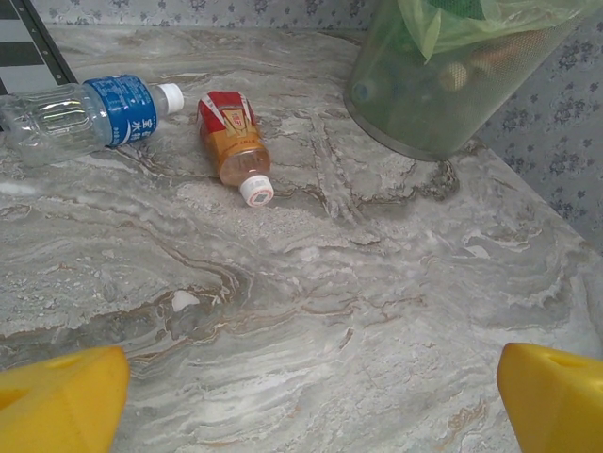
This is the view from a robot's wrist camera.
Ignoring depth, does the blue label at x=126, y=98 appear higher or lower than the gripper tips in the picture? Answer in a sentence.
The blue label at x=126, y=98 is higher in the picture.
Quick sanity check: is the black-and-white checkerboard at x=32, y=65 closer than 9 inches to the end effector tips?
No
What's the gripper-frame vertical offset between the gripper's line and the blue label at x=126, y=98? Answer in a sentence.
In the end effector frame, the vertical misalignment between the approach axis and the blue label at x=126, y=98 is 1.3 inches up.
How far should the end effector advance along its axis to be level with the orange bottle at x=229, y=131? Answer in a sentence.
The approach depth from the fingertips to the orange bottle at x=229, y=131 is about 12.0 inches.
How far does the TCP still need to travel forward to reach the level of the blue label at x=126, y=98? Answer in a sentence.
Looking down the gripper's axis, the fingertips are behind the blue label at x=126, y=98 by 11.6 inches.
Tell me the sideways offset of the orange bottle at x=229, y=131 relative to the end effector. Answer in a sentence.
The side offset from the fingertips to the orange bottle at x=229, y=131 works out to 3.2 inches to the left.
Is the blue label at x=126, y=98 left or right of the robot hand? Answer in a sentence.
Horizontally, the blue label at x=126, y=98 is offset from the gripper to the left.
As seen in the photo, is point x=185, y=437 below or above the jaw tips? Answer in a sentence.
In the photo, point x=185, y=437 is below the jaw tips.
